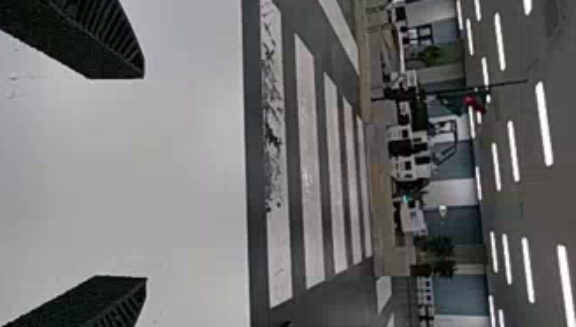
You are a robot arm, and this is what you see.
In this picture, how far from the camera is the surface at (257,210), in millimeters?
I'd estimate 2405 mm.

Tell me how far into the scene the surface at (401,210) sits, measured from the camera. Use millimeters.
8884 mm from the camera.

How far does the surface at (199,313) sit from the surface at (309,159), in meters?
Looks like 3.092 m.

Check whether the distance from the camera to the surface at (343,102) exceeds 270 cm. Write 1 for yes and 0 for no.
1

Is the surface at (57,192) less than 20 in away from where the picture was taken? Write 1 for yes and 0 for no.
1

